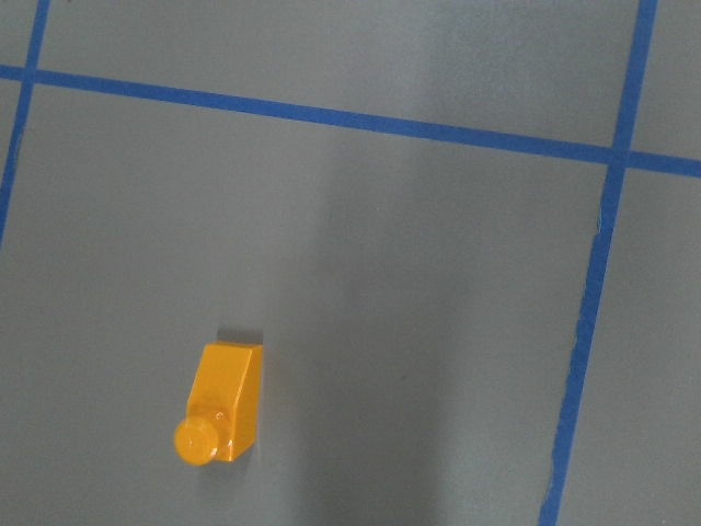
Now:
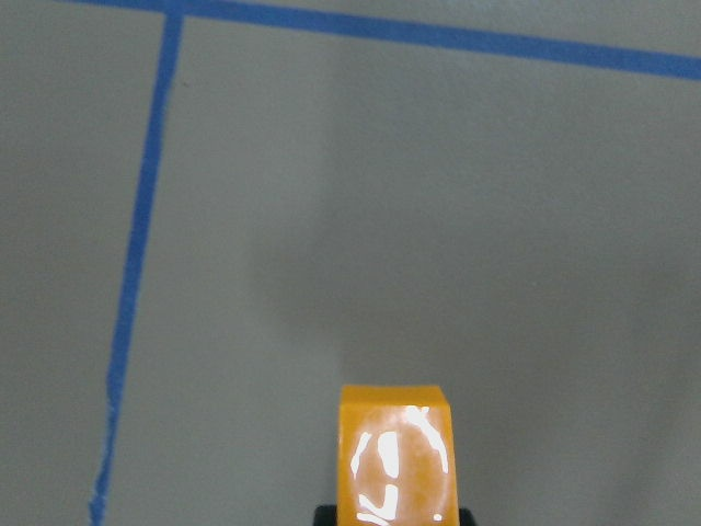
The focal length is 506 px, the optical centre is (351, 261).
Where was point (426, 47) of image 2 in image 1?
[183, 104]
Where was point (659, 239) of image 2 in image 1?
[328, 237]
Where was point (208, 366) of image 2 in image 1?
[37, 323]
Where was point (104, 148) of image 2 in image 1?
out of view
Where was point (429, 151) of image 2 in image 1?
[183, 175]
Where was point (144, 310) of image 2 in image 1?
out of view
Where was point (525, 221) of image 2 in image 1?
[243, 224]
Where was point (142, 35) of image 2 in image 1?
[4, 94]
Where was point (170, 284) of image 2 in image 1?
[14, 266]
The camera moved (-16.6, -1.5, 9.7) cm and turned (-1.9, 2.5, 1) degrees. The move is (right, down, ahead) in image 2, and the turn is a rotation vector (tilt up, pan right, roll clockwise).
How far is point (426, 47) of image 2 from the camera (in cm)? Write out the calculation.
In image 1: (183, 104)
Lens distortion: small
Without the rotation = (183, 104) rotated by (1.9, -2.5, -1) degrees = (153, 86)
Parallax in x = 153 - 426 = -273 px
Pixels from centre = 153 - 351 = -198 px
Depth = (focal length · move right - pixels from centre · move ahead) / parallax = (506 · (-16.6) - (-198) · 9.7) / (-273) = (-8399.6 - (-1920.6)) / (-273) = -6479 / (-273) = 23.7 cm
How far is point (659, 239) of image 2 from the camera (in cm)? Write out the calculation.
In image 1: (328, 237)
Lens distortion: small
Without the rotation = (328, 237) rotated by (1.9, -2.5, -1) degrees = (305, 221)
Parallax in x = 305 - 659 = -354 px
Pixels from centre = 305 - 351 = -46 px
Depth = (focal length · move right - pixels from centre · move ahead) / parallax = (506 · (-16.6) - (-46) · 9.7) / (-354) = (-8399.6 - (-446.2)) / (-354) = -7953.4 / (-354) = 22.5 cm
